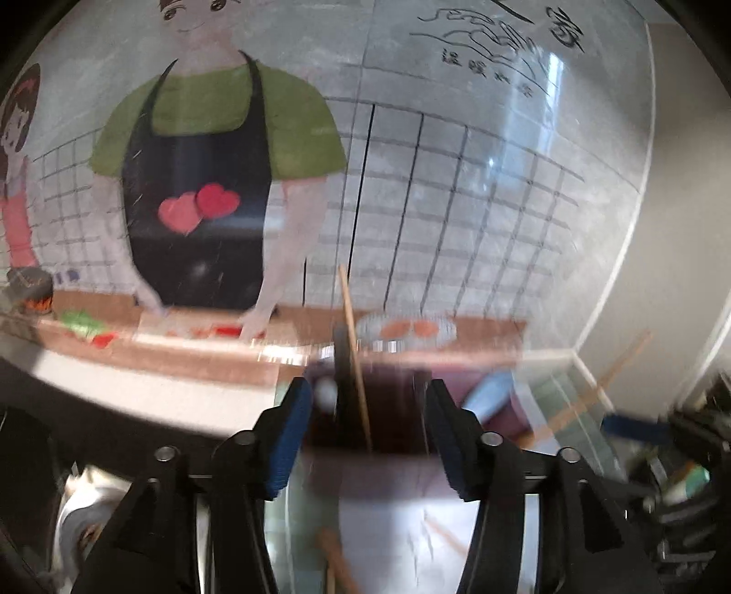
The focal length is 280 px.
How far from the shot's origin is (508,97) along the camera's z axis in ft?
0.572

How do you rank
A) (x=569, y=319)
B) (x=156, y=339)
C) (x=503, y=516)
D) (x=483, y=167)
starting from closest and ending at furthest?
(x=503, y=516) → (x=483, y=167) → (x=156, y=339) → (x=569, y=319)

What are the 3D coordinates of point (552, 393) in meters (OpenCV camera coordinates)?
(0.285, 0.130, 0.350)

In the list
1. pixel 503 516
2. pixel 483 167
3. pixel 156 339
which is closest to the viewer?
pixel 503 516

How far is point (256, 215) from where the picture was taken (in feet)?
0.719

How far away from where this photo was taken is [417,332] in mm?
309

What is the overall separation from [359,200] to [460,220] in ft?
0.311

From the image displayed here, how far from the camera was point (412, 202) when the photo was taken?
0.229 metres

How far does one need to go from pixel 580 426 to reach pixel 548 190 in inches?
12.59

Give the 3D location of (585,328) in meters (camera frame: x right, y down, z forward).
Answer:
(0.352, 0.032, 0.351)

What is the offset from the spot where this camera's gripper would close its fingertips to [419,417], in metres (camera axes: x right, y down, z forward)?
(0.043, 0.054, 0.085)

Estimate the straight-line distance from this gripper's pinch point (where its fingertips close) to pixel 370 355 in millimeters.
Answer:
190

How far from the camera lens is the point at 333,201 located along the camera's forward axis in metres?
0.222

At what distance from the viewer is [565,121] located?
0.602 feet

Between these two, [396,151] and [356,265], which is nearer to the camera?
[396,151]

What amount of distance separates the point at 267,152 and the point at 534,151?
0.795 feet

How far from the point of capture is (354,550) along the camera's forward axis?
17.6 cm

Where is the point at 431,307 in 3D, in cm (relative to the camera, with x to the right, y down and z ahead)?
(6.8, -0.2, 29.3)

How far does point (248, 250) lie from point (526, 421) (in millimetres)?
288

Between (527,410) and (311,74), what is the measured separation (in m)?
0.463

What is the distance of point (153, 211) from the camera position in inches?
7.77

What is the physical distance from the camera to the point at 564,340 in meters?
0.357

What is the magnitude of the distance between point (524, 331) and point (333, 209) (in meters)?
0.283

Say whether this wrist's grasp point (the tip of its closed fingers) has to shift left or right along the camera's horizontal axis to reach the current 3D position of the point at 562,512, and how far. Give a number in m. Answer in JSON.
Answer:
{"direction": "right", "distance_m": 0.050}

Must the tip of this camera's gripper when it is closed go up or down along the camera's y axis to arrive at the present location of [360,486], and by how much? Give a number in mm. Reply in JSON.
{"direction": "down", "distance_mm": 106}

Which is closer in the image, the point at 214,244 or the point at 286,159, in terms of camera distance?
the point at 286,159

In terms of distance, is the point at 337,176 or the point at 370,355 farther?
the point at 370,355
